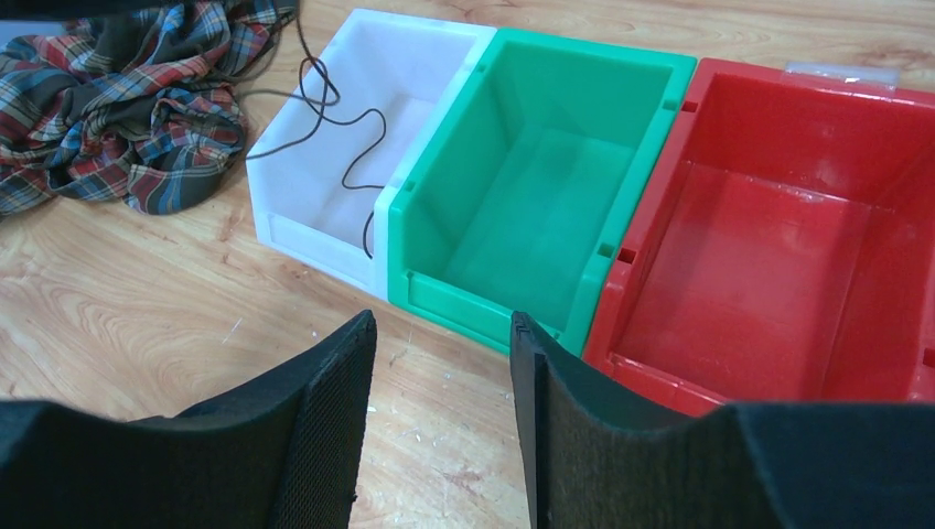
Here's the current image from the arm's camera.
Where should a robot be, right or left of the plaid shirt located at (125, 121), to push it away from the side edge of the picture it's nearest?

left

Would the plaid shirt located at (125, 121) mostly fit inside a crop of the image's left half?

yes

